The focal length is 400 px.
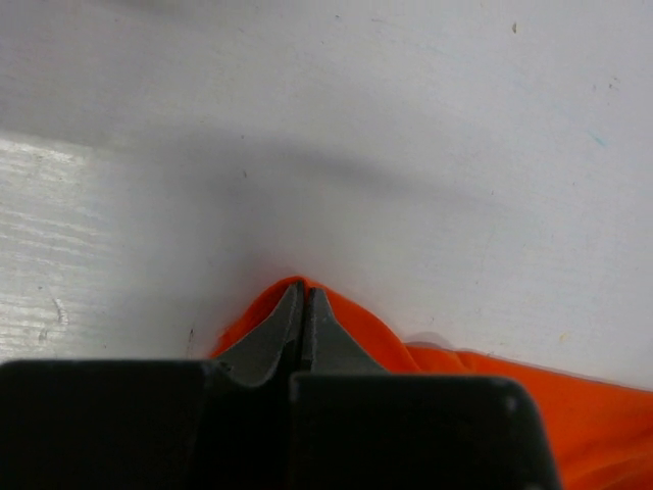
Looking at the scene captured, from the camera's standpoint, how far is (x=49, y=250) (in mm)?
132

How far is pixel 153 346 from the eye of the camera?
15.1 cm

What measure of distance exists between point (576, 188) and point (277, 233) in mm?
184

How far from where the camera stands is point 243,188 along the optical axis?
155mm

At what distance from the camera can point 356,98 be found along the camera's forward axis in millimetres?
167

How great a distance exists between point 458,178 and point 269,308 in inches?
4.36

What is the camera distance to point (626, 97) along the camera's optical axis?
0.237m

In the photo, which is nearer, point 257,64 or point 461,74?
point 257,64

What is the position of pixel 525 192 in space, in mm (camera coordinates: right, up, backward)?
(109, 30, -216)

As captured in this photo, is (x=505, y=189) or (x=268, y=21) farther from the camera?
(x=505, y=189)

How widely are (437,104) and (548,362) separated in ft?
0.580

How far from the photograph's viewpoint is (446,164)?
0.191 meters

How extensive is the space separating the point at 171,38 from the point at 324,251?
0.098 metres

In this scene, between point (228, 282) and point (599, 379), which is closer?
point (228, 282)

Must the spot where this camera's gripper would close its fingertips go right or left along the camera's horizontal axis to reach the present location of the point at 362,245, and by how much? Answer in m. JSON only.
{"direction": "right", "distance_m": 0.023}

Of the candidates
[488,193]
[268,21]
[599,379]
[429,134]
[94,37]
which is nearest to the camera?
[94,37]

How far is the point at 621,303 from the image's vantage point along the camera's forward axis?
270mm

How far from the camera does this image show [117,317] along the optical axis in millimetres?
144

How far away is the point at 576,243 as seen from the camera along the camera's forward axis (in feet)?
0.789

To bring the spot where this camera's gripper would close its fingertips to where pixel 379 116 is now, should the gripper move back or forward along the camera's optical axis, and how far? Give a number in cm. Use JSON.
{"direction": "forward", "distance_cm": 2.4}

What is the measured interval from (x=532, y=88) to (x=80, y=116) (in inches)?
8.13

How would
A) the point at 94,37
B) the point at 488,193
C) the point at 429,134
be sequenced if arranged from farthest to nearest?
1. the point at 488,193
2. the point at 429,134
3. the point at 94,37

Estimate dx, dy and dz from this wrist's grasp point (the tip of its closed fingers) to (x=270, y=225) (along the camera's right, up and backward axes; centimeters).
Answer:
(-1.6, 2.7, -1.2)

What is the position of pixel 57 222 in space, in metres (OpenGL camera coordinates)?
(-0.089, 0.009, -0.132)

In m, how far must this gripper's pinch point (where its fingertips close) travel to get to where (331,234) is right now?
0.035

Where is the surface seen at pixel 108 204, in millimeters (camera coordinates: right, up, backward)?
(-75, 15, -137)

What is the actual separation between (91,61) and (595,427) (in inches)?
14.06
